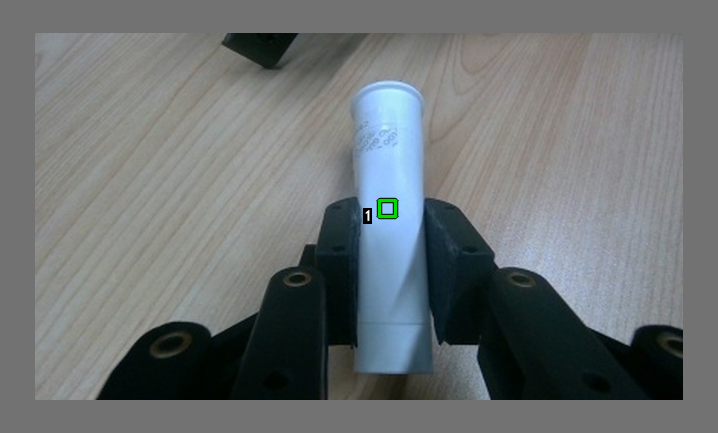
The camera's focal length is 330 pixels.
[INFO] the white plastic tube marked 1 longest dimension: 8.4 cm
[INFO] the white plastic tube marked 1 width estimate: 1.8 cm
